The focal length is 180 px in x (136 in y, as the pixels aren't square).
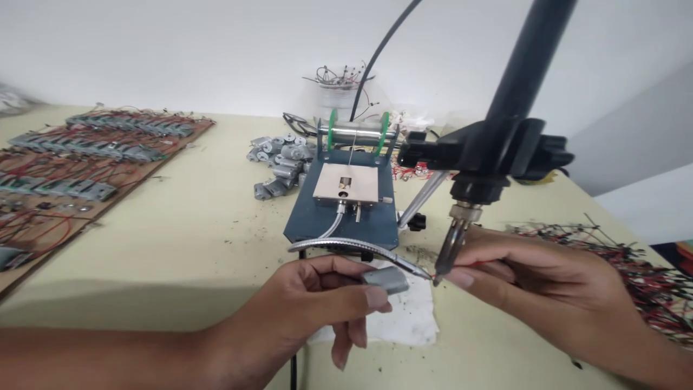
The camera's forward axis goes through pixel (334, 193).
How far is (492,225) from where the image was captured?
257 millimetres

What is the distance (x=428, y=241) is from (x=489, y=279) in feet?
0.421

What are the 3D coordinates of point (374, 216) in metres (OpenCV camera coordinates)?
(0.042, 0.032, 0.187)

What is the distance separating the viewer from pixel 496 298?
10.7 centimetres

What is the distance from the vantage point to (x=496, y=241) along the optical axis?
12.1 cm

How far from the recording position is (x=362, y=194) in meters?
0.175

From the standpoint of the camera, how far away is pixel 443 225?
25.6cm

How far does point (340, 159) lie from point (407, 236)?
0.167 metres

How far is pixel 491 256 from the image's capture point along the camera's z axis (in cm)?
11.9

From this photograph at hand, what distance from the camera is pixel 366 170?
0.199 meters

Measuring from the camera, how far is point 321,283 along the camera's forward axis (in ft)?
0.540

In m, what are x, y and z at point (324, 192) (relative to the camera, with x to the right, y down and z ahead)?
(-0.010, -0.001, 0.177)

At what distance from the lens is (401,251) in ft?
0.751

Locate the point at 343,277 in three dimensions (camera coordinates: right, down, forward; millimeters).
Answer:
(8, 104, 165)
